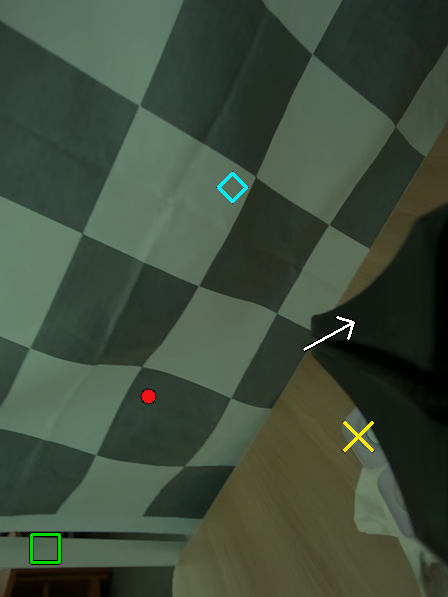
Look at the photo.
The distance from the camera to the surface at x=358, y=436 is 0.393m.
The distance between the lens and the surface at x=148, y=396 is 0.544m.
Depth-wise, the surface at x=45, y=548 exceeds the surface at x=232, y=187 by 0.116m.
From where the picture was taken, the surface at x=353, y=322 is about 0.084m away.
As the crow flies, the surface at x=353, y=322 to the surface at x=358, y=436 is 0.360m.
